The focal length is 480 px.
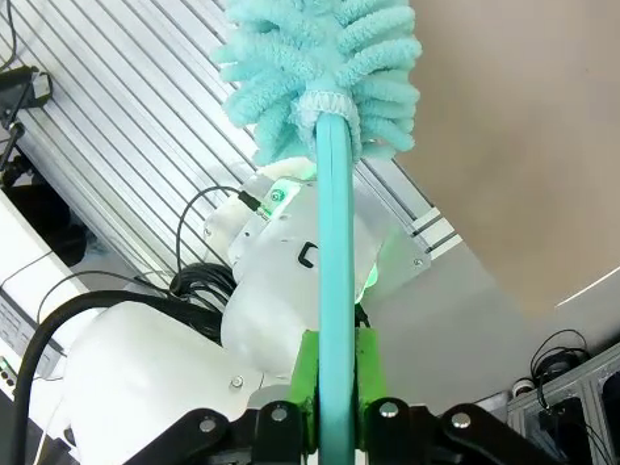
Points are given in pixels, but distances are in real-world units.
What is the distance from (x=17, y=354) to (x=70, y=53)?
58.9 centimetres

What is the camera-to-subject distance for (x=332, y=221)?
124 millimetres

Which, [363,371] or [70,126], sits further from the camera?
[70,126]

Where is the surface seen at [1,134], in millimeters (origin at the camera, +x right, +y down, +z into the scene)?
(-510, -158, 659)

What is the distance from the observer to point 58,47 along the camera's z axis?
1.969ft

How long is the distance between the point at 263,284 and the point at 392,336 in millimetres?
1253

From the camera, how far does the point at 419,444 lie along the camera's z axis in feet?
0.309

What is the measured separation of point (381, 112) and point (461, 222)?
308mm

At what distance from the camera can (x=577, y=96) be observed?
1.129 feet

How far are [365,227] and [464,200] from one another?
0.168 m

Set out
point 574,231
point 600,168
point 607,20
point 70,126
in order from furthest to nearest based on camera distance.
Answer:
point 70,126 > point 574,231 > point 600,168 > point 607,20

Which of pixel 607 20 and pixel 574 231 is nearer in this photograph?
pixel 607 20

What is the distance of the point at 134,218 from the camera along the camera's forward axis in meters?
0.706

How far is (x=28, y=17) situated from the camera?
1.931 ft

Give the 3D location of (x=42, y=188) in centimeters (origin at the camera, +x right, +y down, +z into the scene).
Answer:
(-46.0, -7.3, 72.8)

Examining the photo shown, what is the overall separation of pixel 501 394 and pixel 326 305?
1739mm

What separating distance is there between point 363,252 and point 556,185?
235 millimetres

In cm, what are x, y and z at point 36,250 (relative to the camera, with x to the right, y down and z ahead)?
(-42.8, 3.0, 65.8)

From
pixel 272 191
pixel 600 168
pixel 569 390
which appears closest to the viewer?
pixel 600 168

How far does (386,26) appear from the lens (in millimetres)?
128

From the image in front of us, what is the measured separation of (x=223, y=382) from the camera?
0.316 m

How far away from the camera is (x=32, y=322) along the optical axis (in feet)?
2.439

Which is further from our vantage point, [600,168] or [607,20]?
[600,168]
